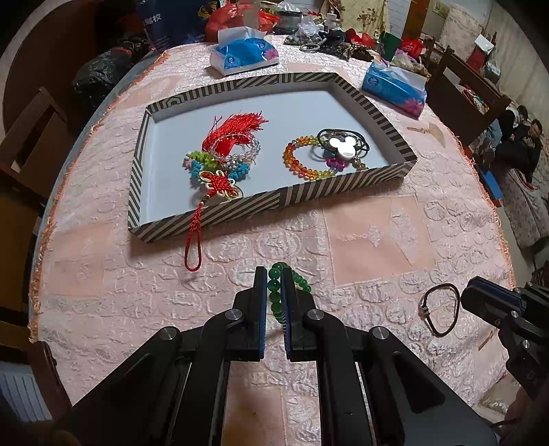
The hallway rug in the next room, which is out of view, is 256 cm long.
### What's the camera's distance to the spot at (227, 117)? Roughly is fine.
Approximately 28 cm.

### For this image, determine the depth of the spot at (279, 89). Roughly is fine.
Depth: 31 cm.

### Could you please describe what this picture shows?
A black gripper reaches over a table with a pale pink patterned cloth, where beaded bracelets lie in and around an open box, with tissue packs and other household items behind it.

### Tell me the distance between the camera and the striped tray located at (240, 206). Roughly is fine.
About 18 cm.

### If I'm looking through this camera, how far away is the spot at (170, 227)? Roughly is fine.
Around 18 cm.

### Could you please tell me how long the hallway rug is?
256 cm

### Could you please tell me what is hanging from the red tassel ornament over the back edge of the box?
The red ornament actually hangs over the front edge of the box, not the back.

